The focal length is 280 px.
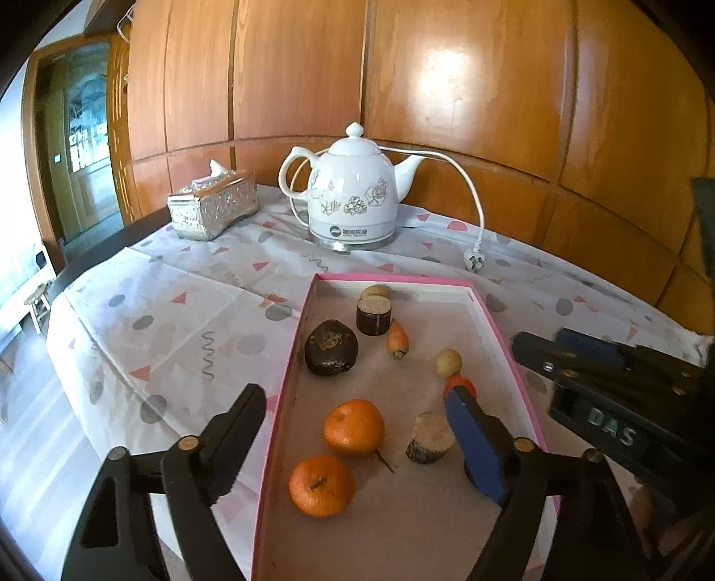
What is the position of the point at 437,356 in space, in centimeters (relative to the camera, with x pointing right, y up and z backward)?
(7.2, -4.0, -23.0)

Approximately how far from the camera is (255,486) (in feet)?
0.490

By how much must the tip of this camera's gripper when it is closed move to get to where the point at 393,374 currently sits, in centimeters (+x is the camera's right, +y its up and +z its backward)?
(3.3, -2.0, -10.0)

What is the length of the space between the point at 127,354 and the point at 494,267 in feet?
1.731

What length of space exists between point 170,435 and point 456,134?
0.576m

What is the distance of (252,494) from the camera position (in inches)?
5.69

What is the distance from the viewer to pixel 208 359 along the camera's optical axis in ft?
0.769

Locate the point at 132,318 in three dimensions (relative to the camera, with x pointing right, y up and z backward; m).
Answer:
(-0.290, -0.010, -0.270)

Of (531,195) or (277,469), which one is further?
(531,195)

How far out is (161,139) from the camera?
655mm

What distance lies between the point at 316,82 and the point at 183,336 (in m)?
0.542

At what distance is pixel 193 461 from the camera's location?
6.2 cm

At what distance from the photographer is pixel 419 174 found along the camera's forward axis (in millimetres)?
467

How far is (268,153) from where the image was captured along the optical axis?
0.566 meters

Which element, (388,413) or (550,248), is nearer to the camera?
(388,413)

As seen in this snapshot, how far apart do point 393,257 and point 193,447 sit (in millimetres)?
350

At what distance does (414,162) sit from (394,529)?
445mm

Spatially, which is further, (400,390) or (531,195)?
(531,195)

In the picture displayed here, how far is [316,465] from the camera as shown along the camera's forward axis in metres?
0.135

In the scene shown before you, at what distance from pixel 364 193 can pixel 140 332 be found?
0.347 metres

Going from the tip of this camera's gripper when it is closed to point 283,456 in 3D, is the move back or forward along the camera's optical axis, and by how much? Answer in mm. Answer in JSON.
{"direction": "forward", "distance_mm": 34}

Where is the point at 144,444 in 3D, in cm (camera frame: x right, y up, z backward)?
(-17.0, -10.8, -15.2)

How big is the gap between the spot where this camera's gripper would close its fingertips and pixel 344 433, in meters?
0.049

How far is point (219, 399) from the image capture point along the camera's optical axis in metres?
0.200

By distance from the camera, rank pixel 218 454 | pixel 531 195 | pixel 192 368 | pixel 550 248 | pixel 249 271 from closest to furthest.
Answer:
pixel 218 454
pixel 192 368
pixel 249 271
pixel 531 195
pixel 550 248

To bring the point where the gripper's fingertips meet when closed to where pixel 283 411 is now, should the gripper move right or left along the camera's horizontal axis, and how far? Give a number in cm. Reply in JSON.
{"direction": "left", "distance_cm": 4.9}

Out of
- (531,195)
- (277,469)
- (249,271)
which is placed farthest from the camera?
(531,195)
